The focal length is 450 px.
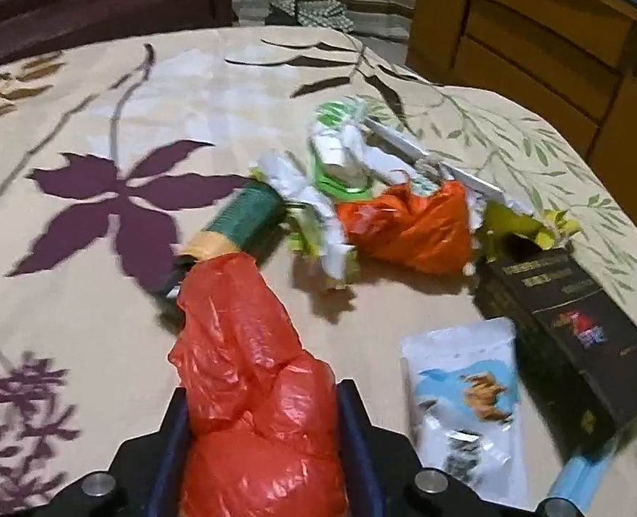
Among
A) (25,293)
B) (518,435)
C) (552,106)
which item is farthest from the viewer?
(552,106)

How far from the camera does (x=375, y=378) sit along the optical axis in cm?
15.8

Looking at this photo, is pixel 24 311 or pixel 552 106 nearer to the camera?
pixel 24 311

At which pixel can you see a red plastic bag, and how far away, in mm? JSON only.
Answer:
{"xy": [256, 454], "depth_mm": 91}

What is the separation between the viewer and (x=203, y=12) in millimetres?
1578

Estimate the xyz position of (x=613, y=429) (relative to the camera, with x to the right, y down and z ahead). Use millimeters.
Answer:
(102, 54, 117)

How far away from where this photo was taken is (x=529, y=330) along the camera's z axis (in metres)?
0.157

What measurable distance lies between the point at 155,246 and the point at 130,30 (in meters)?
1.621

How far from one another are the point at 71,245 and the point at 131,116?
124 millimetres

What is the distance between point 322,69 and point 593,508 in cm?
37.3

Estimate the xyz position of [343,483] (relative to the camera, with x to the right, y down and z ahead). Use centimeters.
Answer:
(0.7, 5.2, 9.5)

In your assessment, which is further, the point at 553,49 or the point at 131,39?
the point at 553,49

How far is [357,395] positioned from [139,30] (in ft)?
5.746

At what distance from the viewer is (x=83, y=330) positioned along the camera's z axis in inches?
6.11

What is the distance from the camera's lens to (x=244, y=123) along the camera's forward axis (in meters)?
0.268

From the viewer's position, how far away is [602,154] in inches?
45.16

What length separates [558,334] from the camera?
0.146m

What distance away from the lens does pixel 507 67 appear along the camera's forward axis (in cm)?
138.6
